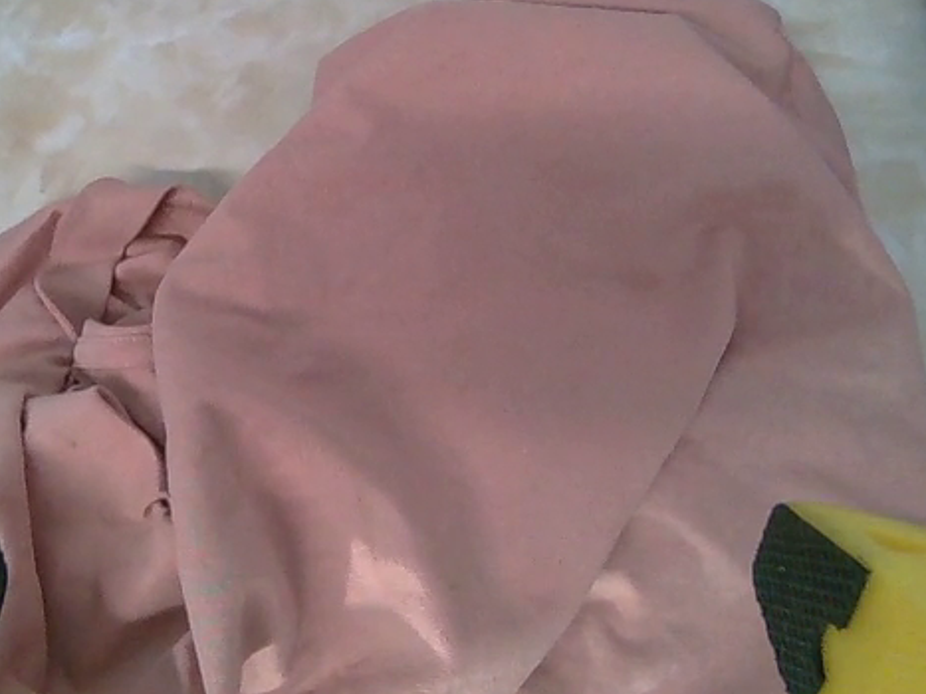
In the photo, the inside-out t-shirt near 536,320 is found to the right of the gripper.
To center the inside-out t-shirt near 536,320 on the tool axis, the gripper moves 2 in to the right and 2 in down.
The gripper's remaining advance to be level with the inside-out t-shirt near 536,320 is 5 in.
